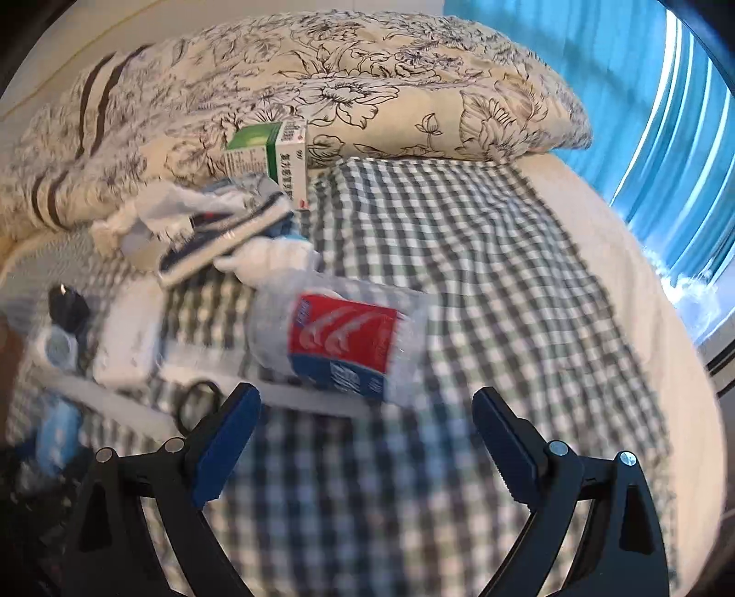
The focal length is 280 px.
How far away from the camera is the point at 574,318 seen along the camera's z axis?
0.188 m

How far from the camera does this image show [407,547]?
10.8cm

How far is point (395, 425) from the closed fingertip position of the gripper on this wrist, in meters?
0.039

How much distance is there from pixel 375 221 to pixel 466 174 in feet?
0.505

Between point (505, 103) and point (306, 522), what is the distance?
1.598ft

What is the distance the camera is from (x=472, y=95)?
28.1 centimetres

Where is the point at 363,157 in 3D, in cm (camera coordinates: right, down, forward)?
(-0.6, -19.1, 32.2)

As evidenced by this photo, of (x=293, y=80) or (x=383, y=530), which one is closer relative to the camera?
(x=383, y=530)

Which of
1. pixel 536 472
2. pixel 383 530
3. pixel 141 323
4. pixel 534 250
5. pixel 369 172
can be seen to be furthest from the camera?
pixel 369 172

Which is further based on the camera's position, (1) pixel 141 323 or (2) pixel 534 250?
(2) pixel 534 250

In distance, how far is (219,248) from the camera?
0.575ft

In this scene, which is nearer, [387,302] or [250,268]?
[387,302]

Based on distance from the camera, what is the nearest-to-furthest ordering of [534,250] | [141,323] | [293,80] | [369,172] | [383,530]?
[383,530], [141,323], [534,250], [369,172], [293,80]

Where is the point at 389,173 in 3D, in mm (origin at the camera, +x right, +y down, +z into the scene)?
(25, -154, 297)

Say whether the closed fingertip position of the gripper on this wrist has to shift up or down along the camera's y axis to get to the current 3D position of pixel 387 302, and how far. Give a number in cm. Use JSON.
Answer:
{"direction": "up", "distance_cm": 3.9}

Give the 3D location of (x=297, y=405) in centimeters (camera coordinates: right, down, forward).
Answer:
(-4.1, 5.6, 15.5)

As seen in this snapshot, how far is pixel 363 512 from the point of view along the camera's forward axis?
123mm

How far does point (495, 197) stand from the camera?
0.943 ft

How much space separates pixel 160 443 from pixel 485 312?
0.249 meters

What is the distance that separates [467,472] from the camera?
0.130 meters

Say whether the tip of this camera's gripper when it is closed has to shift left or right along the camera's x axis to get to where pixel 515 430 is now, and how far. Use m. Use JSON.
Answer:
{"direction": "right", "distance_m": 0.047}

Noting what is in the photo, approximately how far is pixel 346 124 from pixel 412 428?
1.089 ft

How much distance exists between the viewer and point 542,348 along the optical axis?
0.169m

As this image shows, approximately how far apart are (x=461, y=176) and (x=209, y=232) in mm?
282

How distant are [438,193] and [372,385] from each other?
0.779ft

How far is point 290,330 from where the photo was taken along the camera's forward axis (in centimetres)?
13.2

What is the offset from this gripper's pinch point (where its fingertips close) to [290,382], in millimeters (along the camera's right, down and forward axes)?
(-48, 8, 34)
